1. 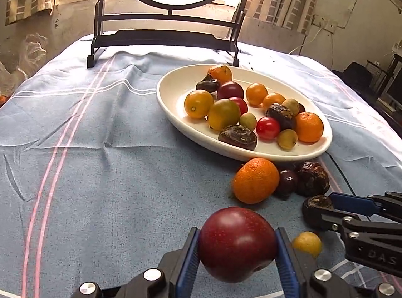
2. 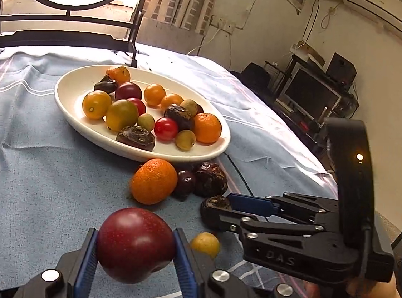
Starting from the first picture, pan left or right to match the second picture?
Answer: right
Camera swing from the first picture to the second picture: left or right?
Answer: right
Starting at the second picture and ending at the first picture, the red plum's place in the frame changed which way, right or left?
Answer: right
